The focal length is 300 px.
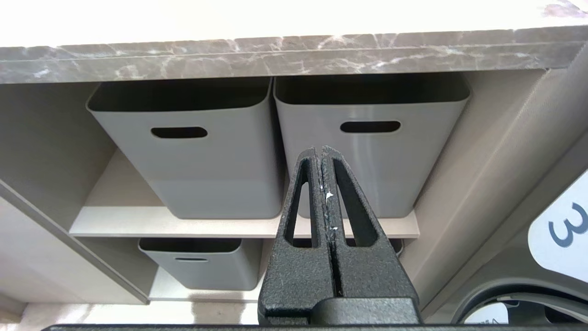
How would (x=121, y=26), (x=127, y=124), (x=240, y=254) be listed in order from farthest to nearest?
(x=240, y=254) > (x=127, y=124) > (x=121, y=26)

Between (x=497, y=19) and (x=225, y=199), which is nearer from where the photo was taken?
(x=497, y=19)

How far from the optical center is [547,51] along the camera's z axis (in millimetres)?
236

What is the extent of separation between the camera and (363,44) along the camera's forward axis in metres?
0.237

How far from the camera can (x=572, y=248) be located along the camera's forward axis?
0.781 feet

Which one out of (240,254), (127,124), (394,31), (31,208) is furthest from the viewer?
(240,254)

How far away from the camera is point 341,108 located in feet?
1.199

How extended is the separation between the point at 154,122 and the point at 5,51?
0.516 ft

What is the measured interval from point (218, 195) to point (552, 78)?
47.5cm

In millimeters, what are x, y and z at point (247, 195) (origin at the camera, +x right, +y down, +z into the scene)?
(-88, 49, 531)

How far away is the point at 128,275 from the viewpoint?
0.782 m

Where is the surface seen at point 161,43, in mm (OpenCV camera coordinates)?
(-111, -102, 242)

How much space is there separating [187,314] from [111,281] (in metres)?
0.253

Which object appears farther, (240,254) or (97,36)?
(240,254)

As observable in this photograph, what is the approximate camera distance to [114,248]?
72.2 centimetres

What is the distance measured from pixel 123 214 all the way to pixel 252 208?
291mm

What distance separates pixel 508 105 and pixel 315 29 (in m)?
0.221

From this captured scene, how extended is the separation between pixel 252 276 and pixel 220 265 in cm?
14.1

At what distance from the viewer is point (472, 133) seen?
1.216ft

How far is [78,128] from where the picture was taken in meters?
0.613

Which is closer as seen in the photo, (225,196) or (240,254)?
(225,196)

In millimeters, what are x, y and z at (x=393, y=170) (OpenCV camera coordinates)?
(151, 4, 460)

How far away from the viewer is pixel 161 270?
3.059ft
